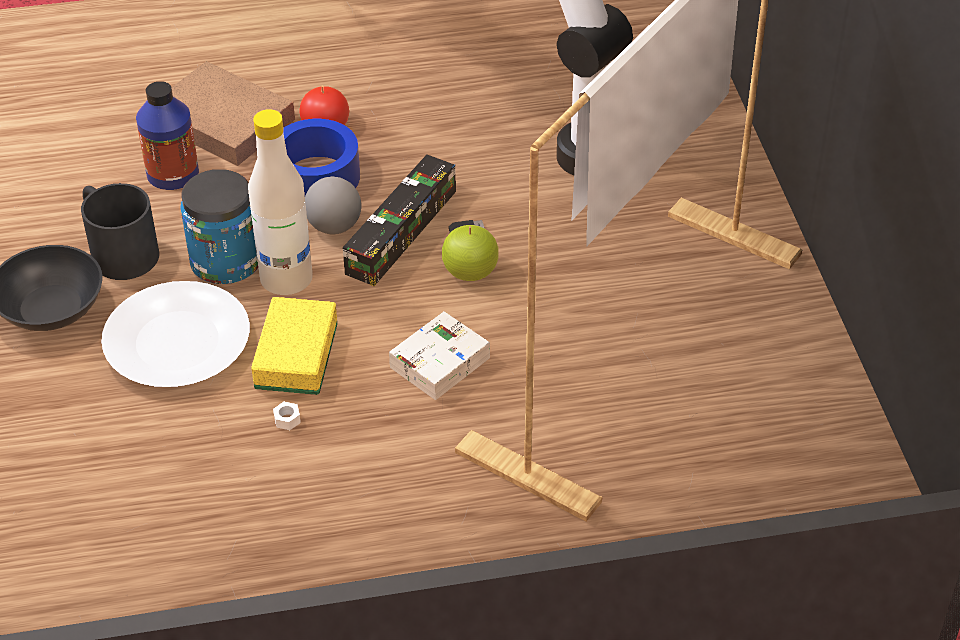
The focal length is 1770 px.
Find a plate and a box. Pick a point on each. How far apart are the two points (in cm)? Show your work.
Plate: pixel (175, 333), depth ≈ 195.1 cm
Box: pixel (399, 220), depth ≈ 201.9 cm
Offset across the image ≈ 27.6 cm
Depth offset = 201.9 − 195.1 = 6.8 cm
Total distance = √(offset across the image² + depth offset²) = √(27.6² + 6.8²) = 28.4 cm
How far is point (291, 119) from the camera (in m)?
2.208
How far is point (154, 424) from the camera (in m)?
1.864
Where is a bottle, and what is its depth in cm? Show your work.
Location: (278, 211)
Edges: (250, 205), (304, 198)
Span in the image = √((304 − 250)² + (205 − 198)²) = 54 px
Actual span ≈ 5.9 cm
Distance = focal length × actual span ÷ span in the image = 1770 × 5.9 ÷ 54 = 193.4 cm
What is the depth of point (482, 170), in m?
2.146
